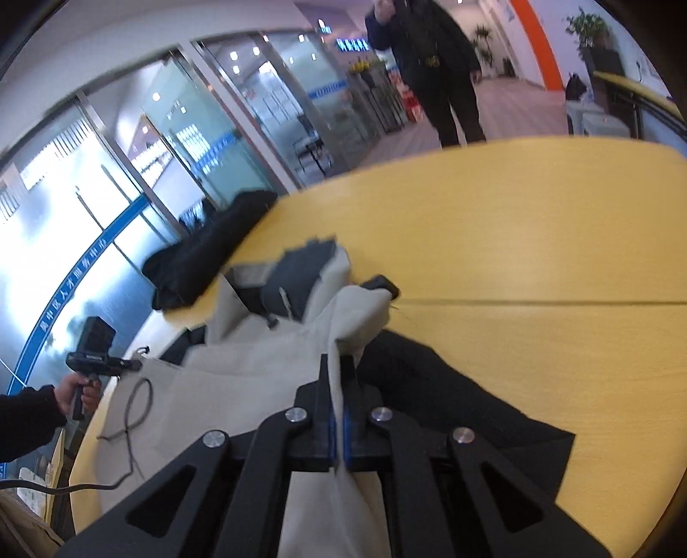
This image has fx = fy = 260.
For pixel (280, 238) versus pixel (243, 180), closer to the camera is pixel (280, 238).
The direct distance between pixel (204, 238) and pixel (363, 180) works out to 15.9 inches.
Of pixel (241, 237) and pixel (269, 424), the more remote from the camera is pixel (241, 237).
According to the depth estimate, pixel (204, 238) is 23.3 inches from the camera.
